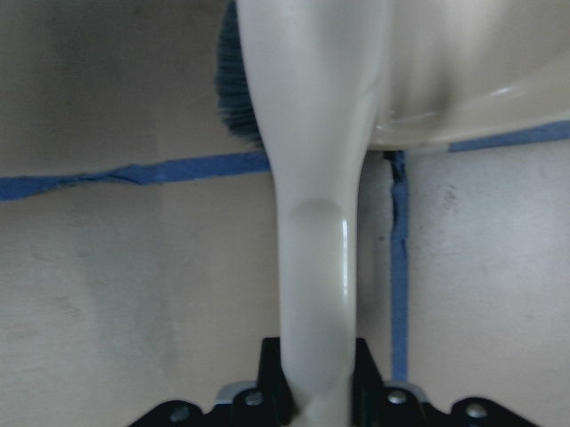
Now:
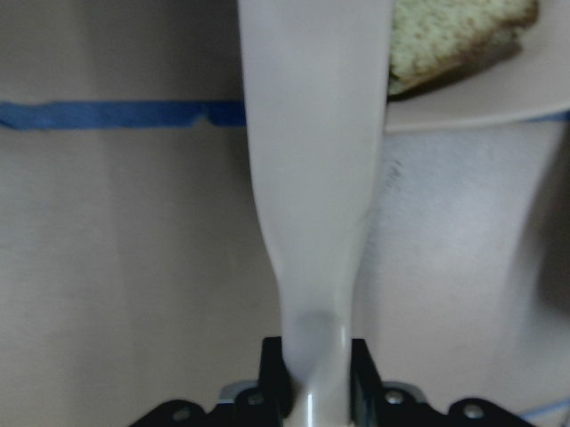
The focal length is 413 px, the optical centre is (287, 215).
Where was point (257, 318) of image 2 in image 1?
hidden
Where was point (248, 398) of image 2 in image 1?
on the gripper
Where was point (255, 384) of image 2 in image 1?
on the gripper
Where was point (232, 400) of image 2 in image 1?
on the gripper
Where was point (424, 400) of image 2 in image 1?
on the gripper
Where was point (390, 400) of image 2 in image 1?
on the gripper
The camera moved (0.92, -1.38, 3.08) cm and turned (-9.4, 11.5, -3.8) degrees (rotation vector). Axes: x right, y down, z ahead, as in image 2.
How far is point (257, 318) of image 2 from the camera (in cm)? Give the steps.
Match in image 1: hidden, so can't triangulate
Depth by eye ≈ 21.0 cm
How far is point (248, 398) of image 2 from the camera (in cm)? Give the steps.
Match in image 1: it moves with the camera, so can't triangulate
Depth by eye ≈ 11.2 cm
